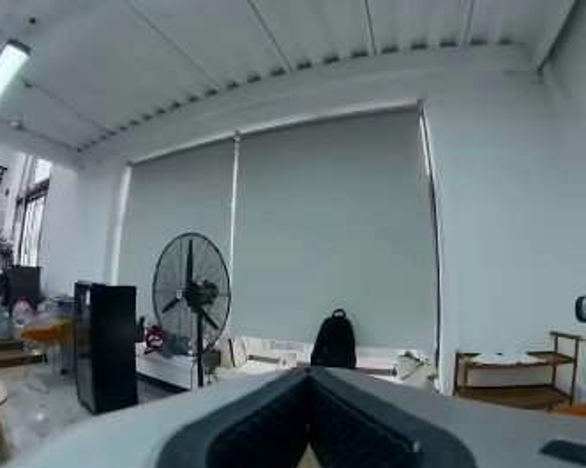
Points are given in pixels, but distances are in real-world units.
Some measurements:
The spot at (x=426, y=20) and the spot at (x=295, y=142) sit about 1.48 metres from each other.
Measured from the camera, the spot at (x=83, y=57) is 1.72 metres away.
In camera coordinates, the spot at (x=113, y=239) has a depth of 3.06 metres.
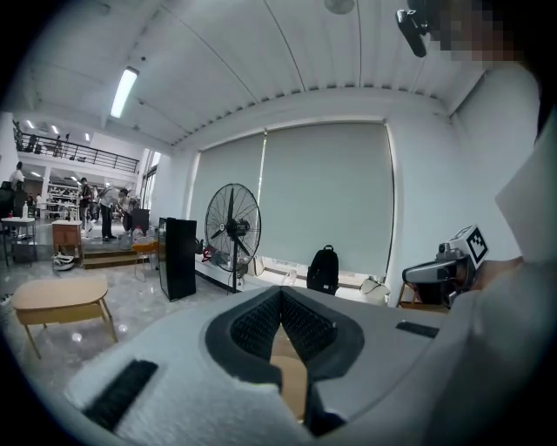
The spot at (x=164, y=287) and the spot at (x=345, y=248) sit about 2.38 metres from each other.
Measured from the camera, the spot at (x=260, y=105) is 1.66 metres away.
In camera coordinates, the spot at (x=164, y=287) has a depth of 1.33 metres.
